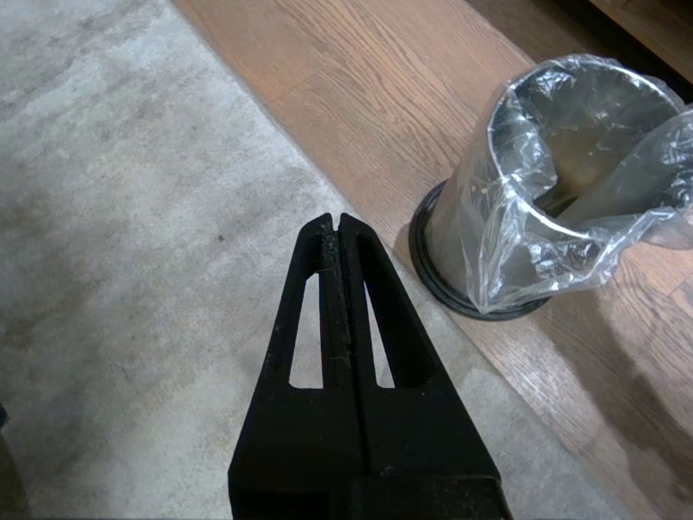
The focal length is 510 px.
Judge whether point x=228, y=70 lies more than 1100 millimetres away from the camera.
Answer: no
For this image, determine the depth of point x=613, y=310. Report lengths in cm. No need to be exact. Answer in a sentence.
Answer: From the viewpoint of this photo, point x=613, y=310 is 78 centimetres away.
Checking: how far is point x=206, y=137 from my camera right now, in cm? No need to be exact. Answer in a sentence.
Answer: Relative to the camera, point x=206, y=137 sits at a depth of 81 centimetres.
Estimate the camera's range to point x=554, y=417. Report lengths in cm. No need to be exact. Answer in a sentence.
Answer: The estimated depth of point x=554, y=417 from the camera is 72 centimetres.
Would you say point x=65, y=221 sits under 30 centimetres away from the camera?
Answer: no
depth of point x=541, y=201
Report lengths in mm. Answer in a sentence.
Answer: In this image, the depth of point x=541, y=201 is roughly 582 millimetres.
